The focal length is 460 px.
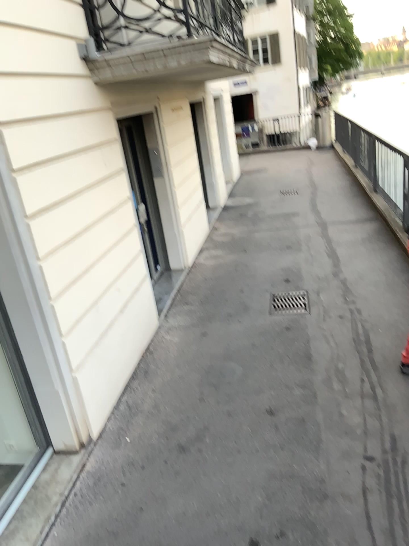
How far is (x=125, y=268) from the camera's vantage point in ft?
13.8

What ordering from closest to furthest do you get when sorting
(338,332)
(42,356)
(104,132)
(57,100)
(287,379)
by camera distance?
(42,356), (57,100), (287,379), (104,132), (338,332)

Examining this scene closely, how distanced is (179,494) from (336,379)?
59.9 inches

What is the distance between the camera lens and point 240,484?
2.75 metres

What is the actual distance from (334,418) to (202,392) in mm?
1042

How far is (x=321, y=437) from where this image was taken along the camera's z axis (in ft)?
9.87

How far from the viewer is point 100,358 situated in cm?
352

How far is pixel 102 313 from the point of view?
364cm

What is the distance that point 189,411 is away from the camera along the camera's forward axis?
3.44 m

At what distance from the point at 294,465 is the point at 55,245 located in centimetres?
208

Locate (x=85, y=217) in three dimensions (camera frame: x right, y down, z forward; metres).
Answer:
(-0.92, -0.41, 3.48)

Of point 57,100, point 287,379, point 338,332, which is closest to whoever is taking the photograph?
point 57,100

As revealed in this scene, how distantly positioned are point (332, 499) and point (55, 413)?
1.85m

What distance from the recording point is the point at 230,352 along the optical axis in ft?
13.7

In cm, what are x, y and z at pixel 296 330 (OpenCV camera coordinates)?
(87, 57, 436)

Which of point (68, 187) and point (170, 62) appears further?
point (170, 62)

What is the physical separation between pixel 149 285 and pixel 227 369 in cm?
144

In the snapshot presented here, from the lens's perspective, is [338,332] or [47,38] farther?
[338,332]

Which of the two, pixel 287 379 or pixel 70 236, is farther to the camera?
pixel 287 379

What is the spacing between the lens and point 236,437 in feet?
10.2

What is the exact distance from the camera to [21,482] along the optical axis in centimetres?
301

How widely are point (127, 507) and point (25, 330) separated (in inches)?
48.8

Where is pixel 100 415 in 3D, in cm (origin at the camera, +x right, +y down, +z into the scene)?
(-79, 109, 344)
